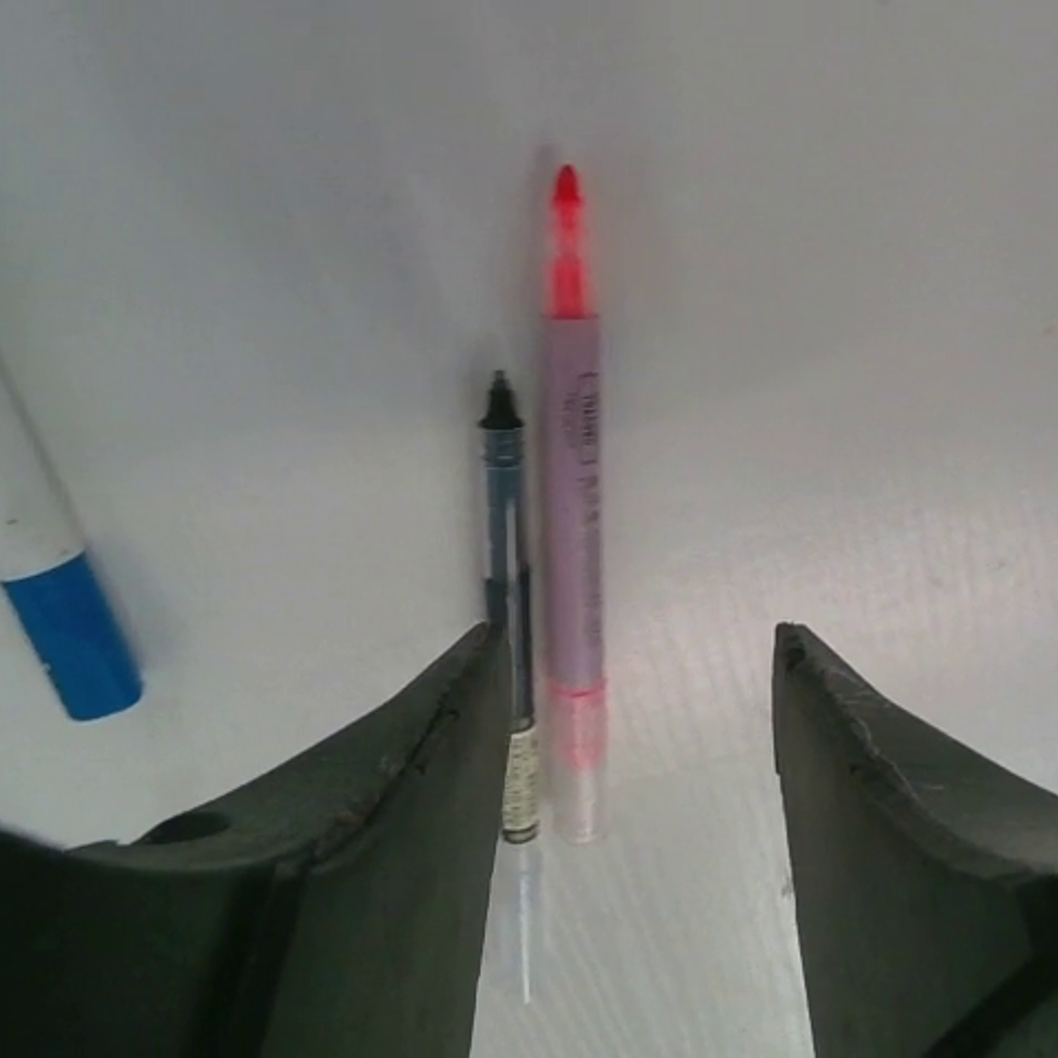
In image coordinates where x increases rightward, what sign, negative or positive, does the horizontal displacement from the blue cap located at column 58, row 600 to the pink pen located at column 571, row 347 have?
Positive
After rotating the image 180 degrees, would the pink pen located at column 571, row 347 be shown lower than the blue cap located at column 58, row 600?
Yes
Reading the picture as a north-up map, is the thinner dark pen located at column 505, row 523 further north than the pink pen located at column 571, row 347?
No
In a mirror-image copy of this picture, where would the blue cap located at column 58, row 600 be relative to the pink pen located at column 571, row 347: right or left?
Right
